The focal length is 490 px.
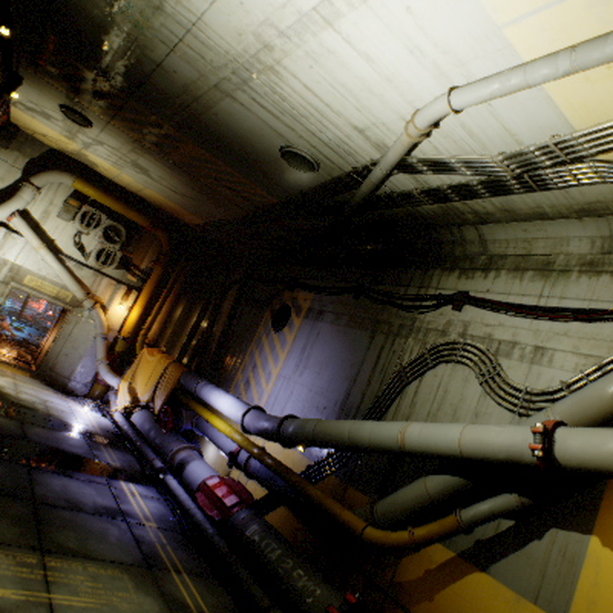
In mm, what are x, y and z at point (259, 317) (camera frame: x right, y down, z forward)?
(-1380, 326, 14754)

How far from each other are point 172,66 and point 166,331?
455 inches

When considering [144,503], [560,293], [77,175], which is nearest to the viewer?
[560,293]

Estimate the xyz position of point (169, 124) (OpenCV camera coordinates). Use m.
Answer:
(-2.94, -3.93, 10.57)

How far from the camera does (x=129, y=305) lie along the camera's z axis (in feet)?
58.9

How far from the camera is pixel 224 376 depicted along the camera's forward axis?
14843 mm

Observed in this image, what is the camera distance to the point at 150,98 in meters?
9.73

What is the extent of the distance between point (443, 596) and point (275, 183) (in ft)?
27.8

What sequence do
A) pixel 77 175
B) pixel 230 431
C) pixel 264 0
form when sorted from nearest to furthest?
pixel 264 0 < pixel 230 431 < pixel 77 175

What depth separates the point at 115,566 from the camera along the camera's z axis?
6.89 m

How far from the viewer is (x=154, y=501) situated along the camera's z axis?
10.0 meters

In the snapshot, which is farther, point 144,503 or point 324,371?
point 324,371

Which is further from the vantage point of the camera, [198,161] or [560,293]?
[198,161]

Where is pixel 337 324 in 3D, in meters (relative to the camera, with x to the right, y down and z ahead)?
(0.75, 0.40, 11.54)

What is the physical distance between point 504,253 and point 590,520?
4440 mm

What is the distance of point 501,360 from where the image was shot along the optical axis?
7696mm

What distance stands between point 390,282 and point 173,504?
6.41m

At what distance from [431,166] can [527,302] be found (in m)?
2.69

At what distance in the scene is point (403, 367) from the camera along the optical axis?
30.1ft

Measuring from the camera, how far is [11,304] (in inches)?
1524

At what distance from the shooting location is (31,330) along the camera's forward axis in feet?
92.9

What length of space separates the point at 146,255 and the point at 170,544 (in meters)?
12.3

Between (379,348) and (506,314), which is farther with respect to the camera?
(379,348)
